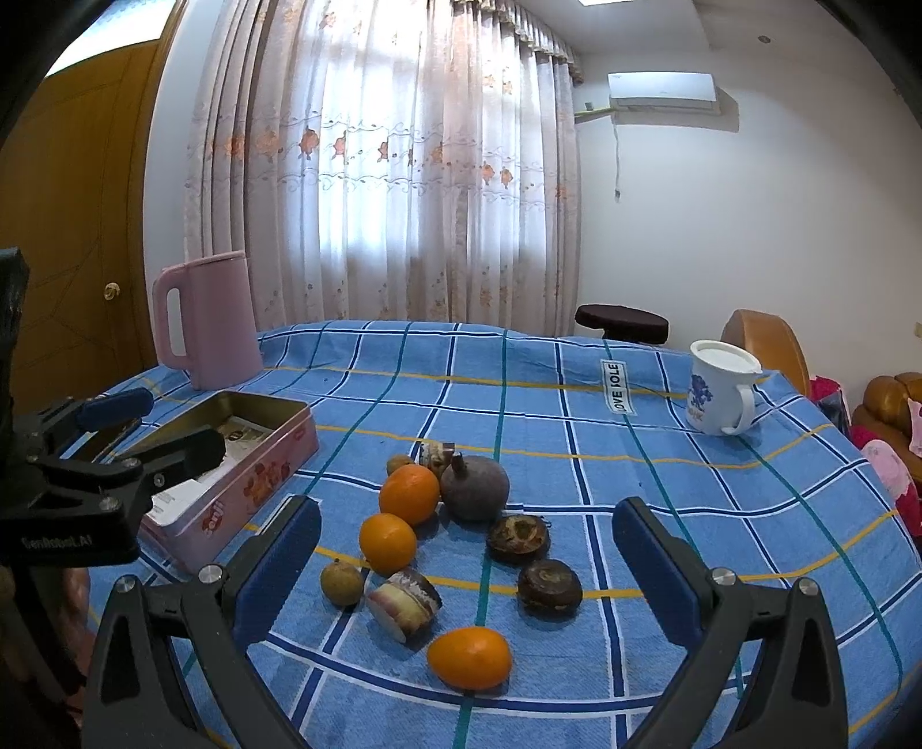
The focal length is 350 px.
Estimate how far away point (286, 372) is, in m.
0.522
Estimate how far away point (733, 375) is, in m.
0.314
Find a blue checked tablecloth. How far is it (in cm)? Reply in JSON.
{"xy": [662, 461], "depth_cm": 31.2}
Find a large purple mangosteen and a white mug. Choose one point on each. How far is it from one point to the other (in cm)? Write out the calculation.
Large purple mangosteen: at (475, 487), depth ~ 23.5 cm
White mug: at (718, 395), depth ~ 33.5 cm
Offset across the image ~ 29.5 cm
Depth offset = 33.5 - 23.5 = 10.0 cm
Straight-line distance = sqrt(offset across the image**2 + depth offset**2) = sqrt(29.5**2 + 10.0**2) = 31.1 cm
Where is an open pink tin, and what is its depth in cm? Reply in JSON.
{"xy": [253, 461], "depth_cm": 24.2}
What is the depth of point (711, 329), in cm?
196.5
